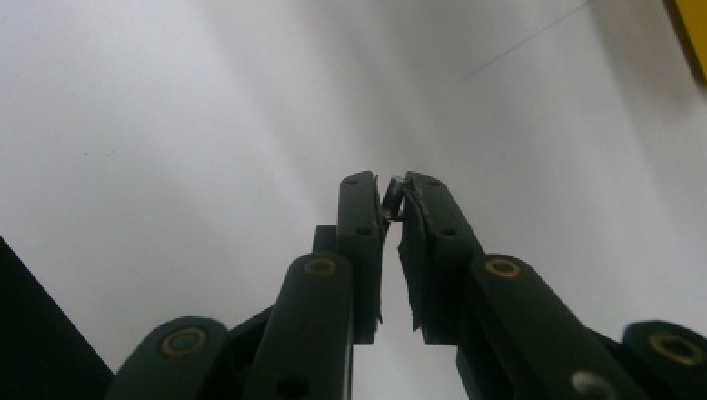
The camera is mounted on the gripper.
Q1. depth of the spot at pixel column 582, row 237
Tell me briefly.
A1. Around 0.198 m.

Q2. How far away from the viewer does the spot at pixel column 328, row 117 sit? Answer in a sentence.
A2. It's about 0.177 m away.

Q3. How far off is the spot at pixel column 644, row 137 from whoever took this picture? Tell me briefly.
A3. Around 0.190 m.

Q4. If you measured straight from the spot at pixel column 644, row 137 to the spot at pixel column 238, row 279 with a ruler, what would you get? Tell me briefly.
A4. Roughly 0.208 m in a straight line.

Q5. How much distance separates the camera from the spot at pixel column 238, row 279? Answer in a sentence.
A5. It's about 0.186 m away.

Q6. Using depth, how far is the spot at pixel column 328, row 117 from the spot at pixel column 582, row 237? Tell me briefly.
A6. approx 0.141 m

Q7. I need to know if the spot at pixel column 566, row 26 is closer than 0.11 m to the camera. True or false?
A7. False.

